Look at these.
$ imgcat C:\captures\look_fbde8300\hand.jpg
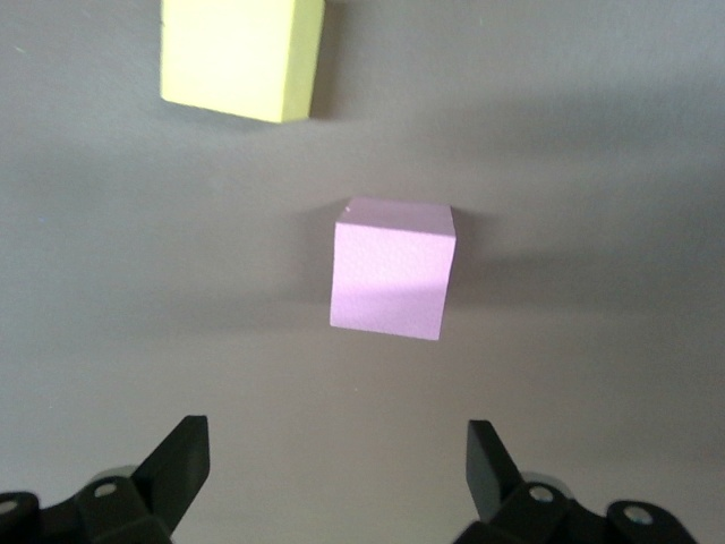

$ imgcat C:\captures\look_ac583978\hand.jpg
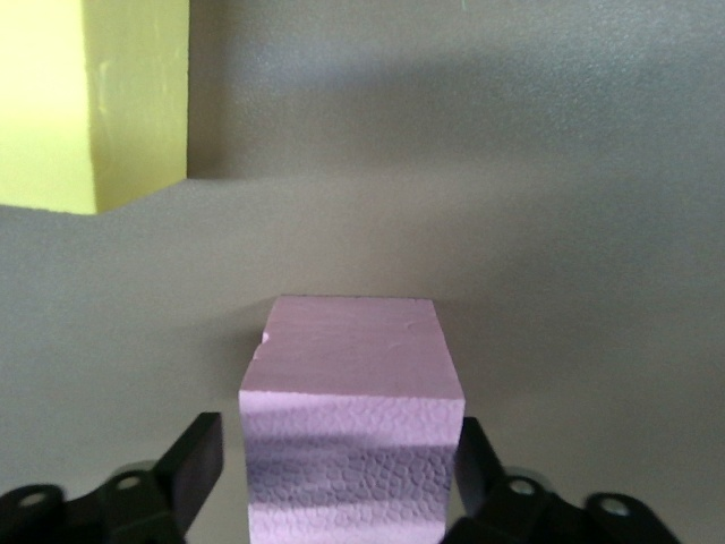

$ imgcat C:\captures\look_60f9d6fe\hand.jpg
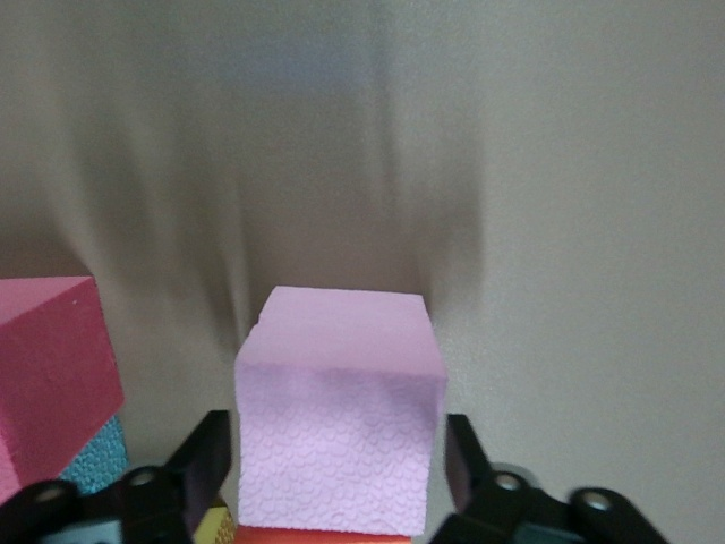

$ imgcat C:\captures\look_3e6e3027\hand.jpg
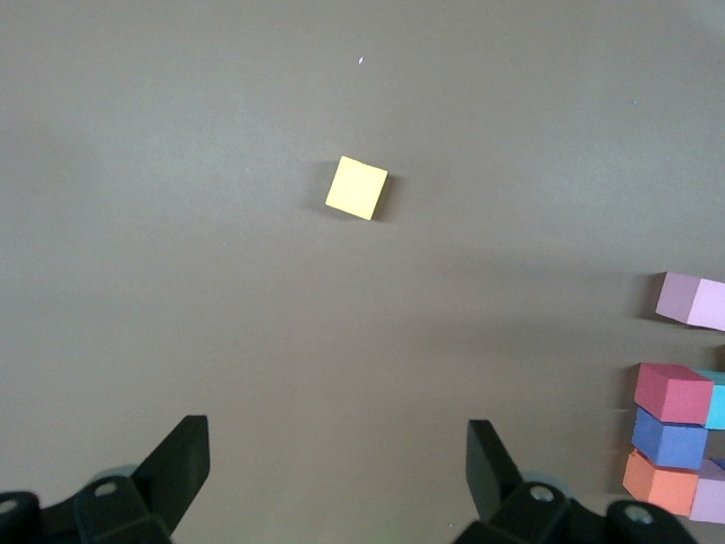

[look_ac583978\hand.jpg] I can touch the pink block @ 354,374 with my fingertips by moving 0.7cm to the right, 3.8cm up and 3.7cm back.
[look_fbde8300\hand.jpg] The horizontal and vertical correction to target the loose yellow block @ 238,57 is 4.7cm to the left and 15.8cm up.
